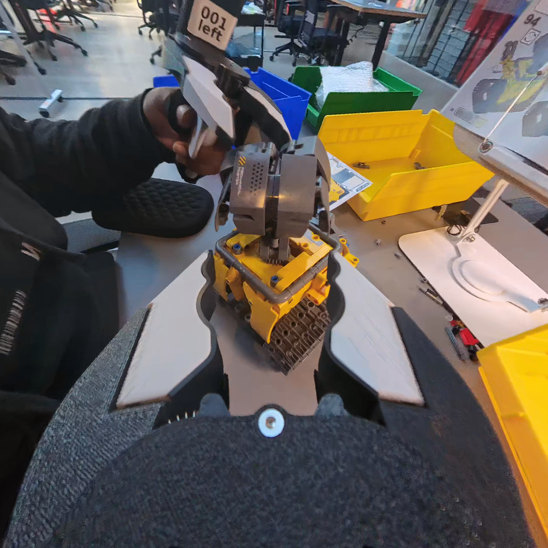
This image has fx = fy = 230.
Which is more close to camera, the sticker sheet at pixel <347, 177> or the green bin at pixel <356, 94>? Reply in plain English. Of the sticker sheet at pixel <347, 177> and the green bin at pixel <356, 94>, the lower depth value goes to the sticker sheet.
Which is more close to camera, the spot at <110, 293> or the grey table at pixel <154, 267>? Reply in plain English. Of the spot at <110, 293> and the grey table at pixel <154, 267>, the lower depth value goes to the spot at <110, 293>.
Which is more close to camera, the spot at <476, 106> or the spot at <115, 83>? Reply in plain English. Of the spot at <476, 106> and the spot at <115, 83>, the lower depth value goes to the spot at <476, 106>.
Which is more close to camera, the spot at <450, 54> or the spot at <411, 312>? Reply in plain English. Of the spot at <450, 54> and the spot at <411, 312>, the lower depth value goes to the spot at <411, 312>.
